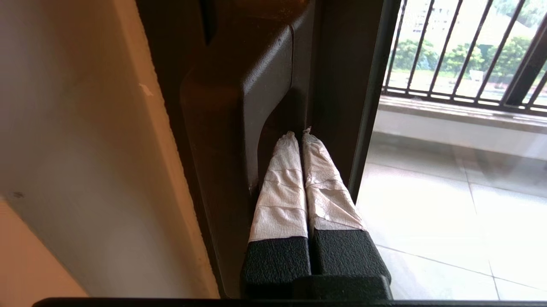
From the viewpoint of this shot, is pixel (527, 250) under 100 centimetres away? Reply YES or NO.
NO
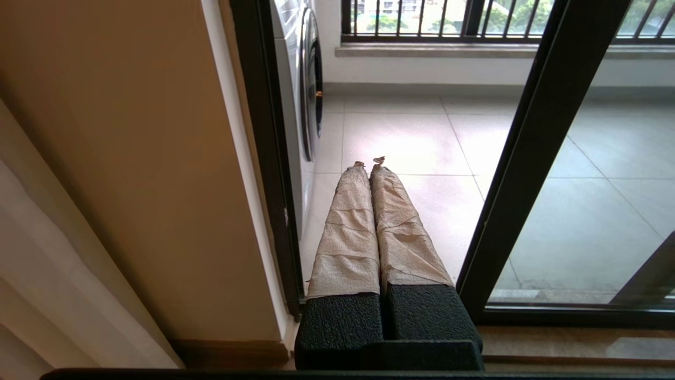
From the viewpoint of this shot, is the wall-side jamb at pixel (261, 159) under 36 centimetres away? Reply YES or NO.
NO
